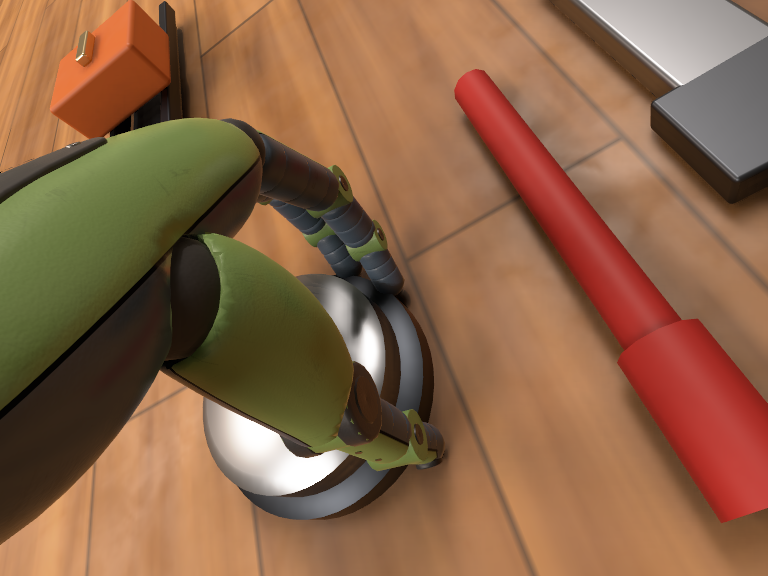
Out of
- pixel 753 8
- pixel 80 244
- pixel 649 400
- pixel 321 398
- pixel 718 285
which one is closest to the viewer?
pixel 80 244

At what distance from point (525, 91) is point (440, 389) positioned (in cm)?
15.8

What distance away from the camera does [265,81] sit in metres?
0.365

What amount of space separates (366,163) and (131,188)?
0.681 feet

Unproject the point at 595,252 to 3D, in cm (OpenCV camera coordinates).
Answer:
(7.5, -1.3, 16.3)

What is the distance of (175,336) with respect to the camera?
0.076 meters

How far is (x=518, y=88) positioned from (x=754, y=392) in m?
0.178

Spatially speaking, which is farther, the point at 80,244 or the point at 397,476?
the point at 397,476

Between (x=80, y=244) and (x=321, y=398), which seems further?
(x=321, y=398)

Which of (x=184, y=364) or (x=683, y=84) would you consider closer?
(x=184, y=364)

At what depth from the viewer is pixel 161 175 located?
3.18 inches

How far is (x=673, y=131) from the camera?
179mm

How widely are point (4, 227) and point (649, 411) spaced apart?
0.529 ft

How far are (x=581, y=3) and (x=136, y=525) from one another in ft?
1.127

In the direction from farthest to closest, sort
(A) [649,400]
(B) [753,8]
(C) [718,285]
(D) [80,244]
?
1. (B) [753,8]
2. (C) [718,285]
3. (A) [649,400]
4. (D) [80,244]

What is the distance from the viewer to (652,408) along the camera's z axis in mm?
140

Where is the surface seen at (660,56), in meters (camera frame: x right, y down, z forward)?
(0.114, -0.096, 0.191)

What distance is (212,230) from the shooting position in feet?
0.290

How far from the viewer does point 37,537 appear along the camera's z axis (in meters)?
0.270

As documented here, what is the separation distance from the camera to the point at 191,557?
0.706ft

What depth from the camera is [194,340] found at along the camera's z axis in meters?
0.079

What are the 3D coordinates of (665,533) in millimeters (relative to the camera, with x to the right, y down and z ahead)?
(86, 75, 141)

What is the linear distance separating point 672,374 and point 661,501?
0.043 m
